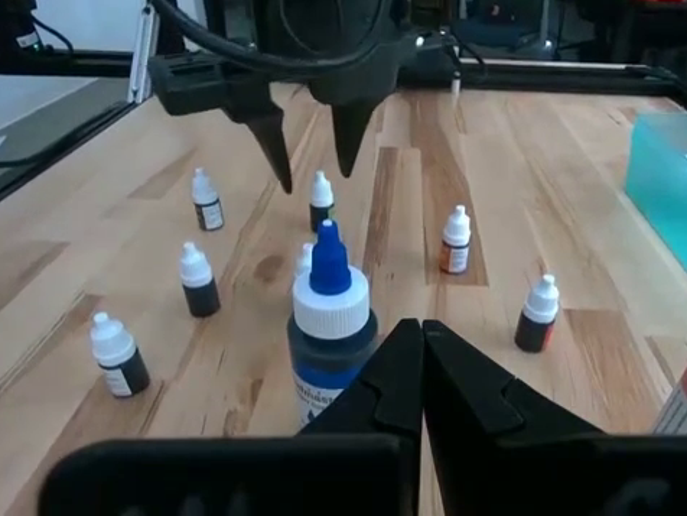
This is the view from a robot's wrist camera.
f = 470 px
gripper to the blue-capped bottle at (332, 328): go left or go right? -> left
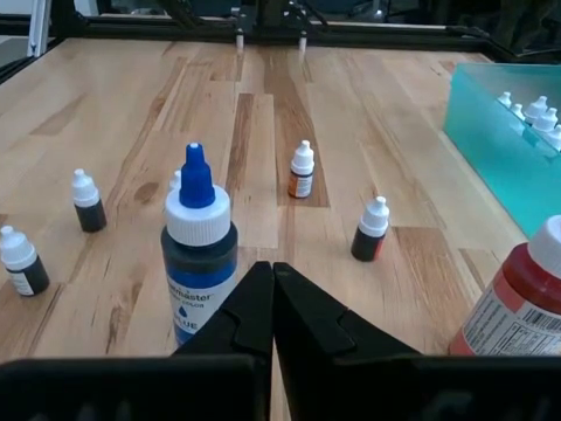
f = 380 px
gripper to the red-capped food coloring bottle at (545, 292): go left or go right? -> right
